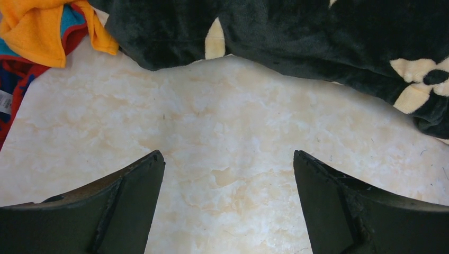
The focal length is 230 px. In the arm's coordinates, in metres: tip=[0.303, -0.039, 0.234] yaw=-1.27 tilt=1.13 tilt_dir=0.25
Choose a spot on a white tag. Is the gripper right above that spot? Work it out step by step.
White tag: at (5, 96)
Going straight down, the gripper lands at: (211, 175)
Gap right in the image ~ -0.322 m
Gap up in the image ~ 0.116 m
Image right, in the arm's axes = (cos(yaw), sin(yaw)) = (cos(-1.27), sin(-1.27)) = (0.296, -0.955)
Image up, in the arm's axes = (-sin(yaw), cos(yaw)) = (0.955, 0.296)
Move = gap right * image right + gap up * image up = -0.322 * (0.296, -0.955) + 0.116 * (0.955, 0.296) = (0.015, 0.342) m
Target = tip + move = (0.303, -0.039) + (0.015, 0.342) = (0.318, 0.303) m
Length of the move = sqrt(0.015**2 + 0.342**2) = 0.342 m
Lined up (within 0.02 m)? 0.342 >= 0.02, so no
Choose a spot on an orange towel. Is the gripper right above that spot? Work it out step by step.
Orange towel: at (30, 25)
Going straight down, the gripper lands at: (211, 175)
Gap right in the image ~ -0.268 m
Gap up in the image ~ 0.206 m
Image right, in the arm's axes = (cos(yaw), sin(yaw)) = (cos(-1.27), sin(-1.27)) = (0.296, -0.955)
Image up, in the arm's axes = (-sin(yaw), cos(yaw)) = (0.955, 0.296)
Move = gap right * image right + gap up * image up = -0.268 * (0.296, -0.955) + 0.206 * (0.955, 0.296) = (0.117, 0.317) m
Target = tip + move = (0.303, -0.039) + (0.117, 0.317) = (0.420, 0.278) m
Length of the move = sqrt(0.117**2 + 0.317**2) = 0.338 m
Lined up (within 0.02 m)? 0.338 >= 0.02, so no
